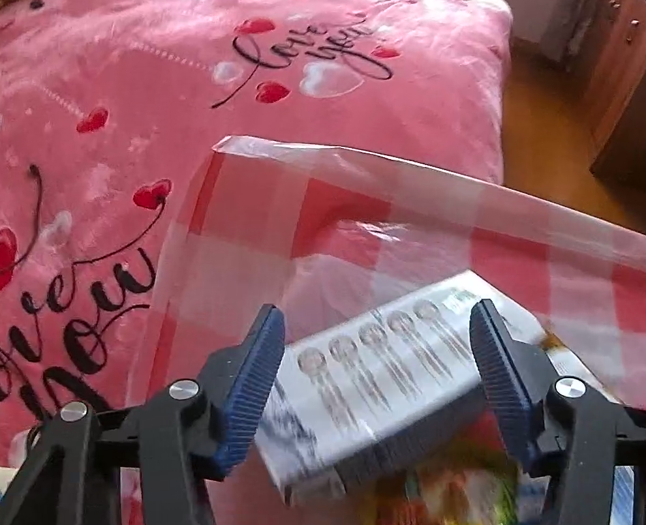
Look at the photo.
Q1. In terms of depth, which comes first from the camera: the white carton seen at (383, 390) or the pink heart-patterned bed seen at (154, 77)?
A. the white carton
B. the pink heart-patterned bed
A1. A

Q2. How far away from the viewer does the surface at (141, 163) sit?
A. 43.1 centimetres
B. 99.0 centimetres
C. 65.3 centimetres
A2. A

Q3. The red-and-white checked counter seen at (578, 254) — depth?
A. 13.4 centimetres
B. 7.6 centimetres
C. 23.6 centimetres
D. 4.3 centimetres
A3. C

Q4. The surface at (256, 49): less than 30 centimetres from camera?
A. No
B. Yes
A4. A

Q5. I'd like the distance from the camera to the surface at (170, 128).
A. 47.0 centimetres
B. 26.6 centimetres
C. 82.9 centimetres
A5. A

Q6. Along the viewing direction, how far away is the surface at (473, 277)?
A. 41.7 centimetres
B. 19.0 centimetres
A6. B

